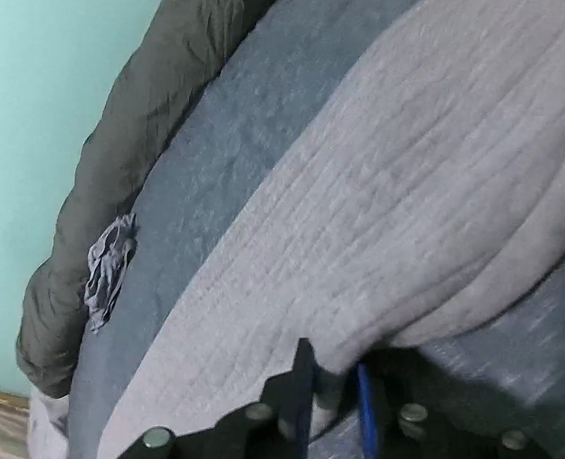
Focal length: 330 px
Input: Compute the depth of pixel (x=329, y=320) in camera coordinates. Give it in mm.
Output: Estimated at 113 millimeters.
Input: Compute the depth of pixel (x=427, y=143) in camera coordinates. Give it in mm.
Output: Estimated at 113 millimeters.
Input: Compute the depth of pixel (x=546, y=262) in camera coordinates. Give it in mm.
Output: Estimated at 69 millimeters.
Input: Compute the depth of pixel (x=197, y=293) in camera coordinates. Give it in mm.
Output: Estimated at 217 millimeters.
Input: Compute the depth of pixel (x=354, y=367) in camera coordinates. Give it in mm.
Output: Estimated at 101 millimeters.
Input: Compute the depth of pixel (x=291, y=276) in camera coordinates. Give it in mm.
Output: Estimated at 144 millimeters.
